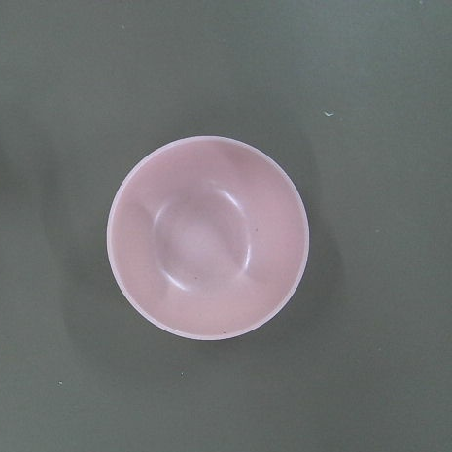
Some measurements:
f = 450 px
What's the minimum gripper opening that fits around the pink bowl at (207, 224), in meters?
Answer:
about 0.134 meters
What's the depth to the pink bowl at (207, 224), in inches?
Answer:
about 13.8 inches
